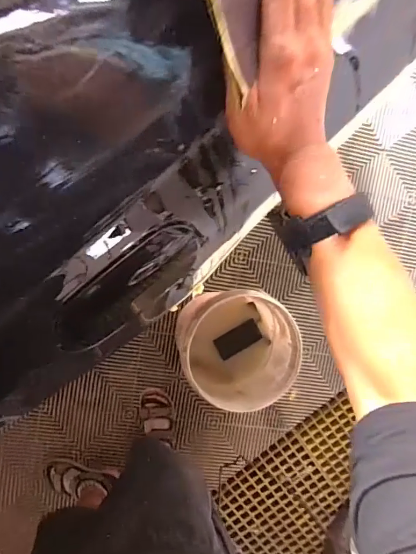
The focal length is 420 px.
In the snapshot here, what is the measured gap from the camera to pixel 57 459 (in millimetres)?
1181

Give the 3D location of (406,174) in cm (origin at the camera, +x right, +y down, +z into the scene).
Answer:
(62.0, -31.2, 138.6)

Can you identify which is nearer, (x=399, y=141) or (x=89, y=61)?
(x=89, y=61)

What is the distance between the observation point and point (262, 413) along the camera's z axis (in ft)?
4.35

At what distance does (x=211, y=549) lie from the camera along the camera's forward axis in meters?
0.54

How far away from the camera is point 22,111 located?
23.8 cm

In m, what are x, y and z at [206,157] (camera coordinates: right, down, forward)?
(-0.002, -0.101, 0.373)

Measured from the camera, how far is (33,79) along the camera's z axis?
0.23 meters

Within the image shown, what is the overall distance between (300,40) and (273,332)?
915 millimetres

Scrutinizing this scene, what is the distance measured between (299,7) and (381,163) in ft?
3.80

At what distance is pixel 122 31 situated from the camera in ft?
0.82

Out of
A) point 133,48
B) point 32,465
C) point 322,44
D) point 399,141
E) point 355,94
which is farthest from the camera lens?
point 399,141

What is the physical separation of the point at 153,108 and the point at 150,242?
0.12 m

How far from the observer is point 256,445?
131.1 cm

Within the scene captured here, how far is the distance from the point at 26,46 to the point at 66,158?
2.77 inches

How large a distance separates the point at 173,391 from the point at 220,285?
0.36 meters

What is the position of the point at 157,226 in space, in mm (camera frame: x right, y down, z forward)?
(-46, -44, 384)

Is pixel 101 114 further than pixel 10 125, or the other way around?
pixel 101 114

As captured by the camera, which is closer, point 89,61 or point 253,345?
point 89,61

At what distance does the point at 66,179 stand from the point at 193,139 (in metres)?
0.12

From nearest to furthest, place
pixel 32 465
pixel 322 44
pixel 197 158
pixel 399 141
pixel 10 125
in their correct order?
pixel 10 125
pixel 322 44
pixel 197 158
pixel 32 465
pixel 399 141

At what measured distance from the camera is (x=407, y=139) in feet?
4.56

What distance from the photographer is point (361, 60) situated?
0.43 metres
